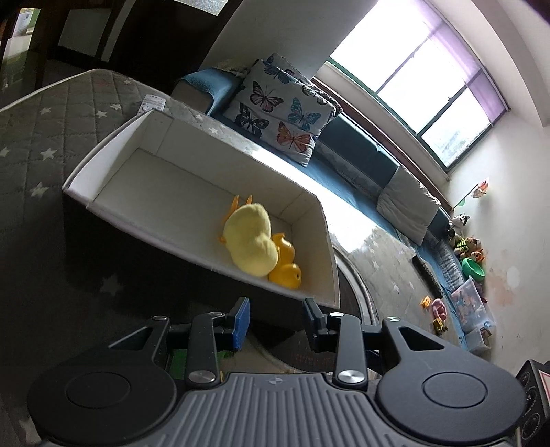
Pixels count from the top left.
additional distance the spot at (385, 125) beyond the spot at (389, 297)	71.4 inches
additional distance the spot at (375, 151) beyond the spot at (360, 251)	51.2 inches
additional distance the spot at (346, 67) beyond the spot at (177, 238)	71.0 inches
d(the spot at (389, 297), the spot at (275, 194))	12.5 inches
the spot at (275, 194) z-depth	14.7 inches
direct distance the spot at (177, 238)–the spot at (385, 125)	105.0 inches
